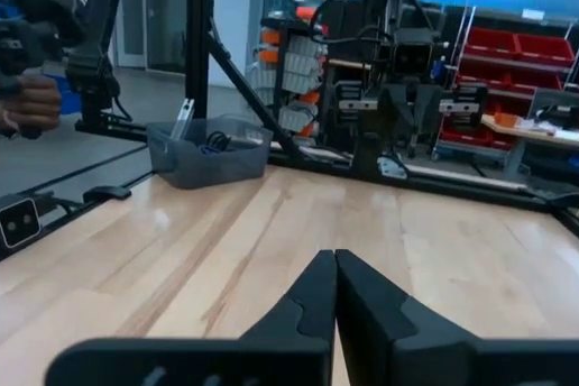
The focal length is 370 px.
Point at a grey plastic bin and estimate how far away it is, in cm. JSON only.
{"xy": [191, 169], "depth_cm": 56.5}
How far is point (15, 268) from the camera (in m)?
0.349
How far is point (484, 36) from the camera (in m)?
3.575
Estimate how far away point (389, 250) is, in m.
0.473
